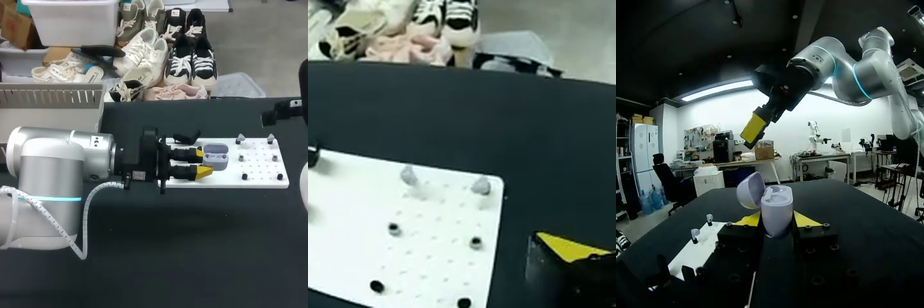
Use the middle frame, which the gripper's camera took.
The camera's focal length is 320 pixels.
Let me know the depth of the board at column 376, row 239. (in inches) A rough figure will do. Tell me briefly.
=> Maybe 12in.
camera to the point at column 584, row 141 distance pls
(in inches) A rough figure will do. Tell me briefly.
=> It's roughly 15in from the lens.
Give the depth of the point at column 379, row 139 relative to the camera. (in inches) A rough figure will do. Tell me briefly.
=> 15in or so.
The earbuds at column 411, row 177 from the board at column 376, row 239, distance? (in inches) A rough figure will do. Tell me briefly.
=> Around 3in.
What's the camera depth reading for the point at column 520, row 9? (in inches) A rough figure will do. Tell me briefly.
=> The camera is 79in from the point at column 520, row 9.
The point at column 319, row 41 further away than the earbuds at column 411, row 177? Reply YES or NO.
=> YES
